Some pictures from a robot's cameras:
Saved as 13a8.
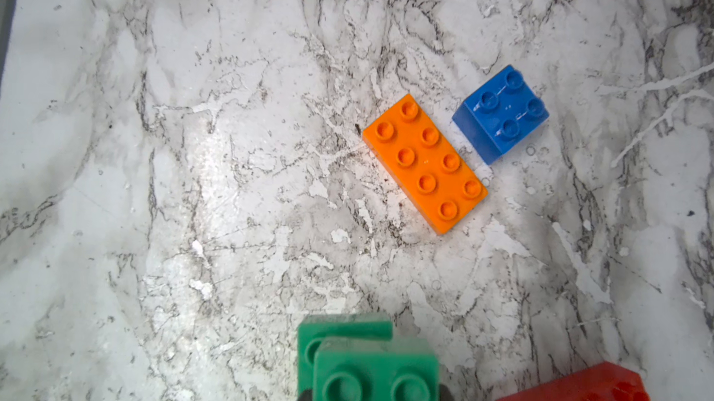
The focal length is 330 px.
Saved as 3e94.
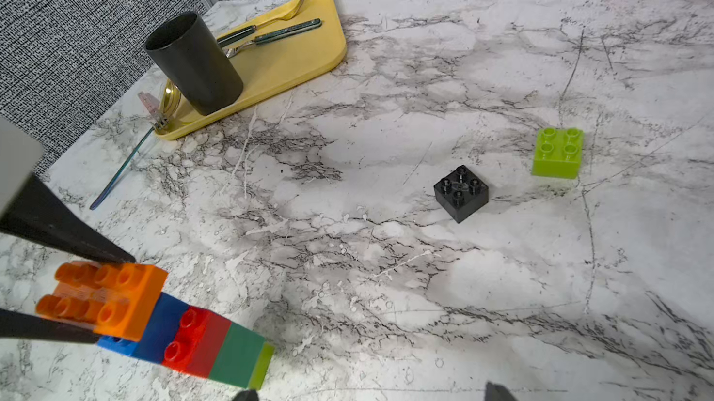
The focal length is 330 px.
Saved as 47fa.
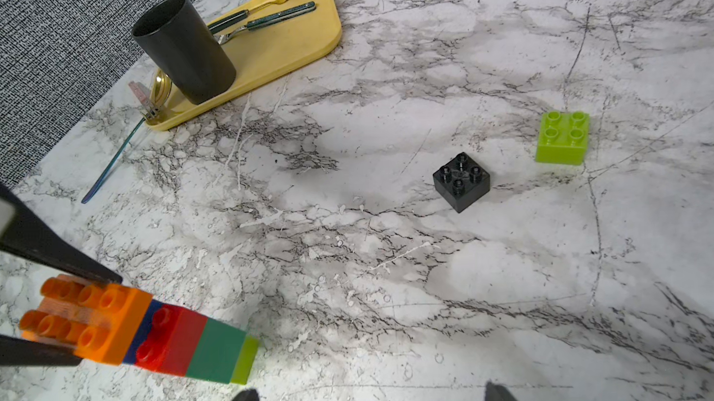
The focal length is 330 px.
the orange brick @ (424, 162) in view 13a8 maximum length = 6.3 cm
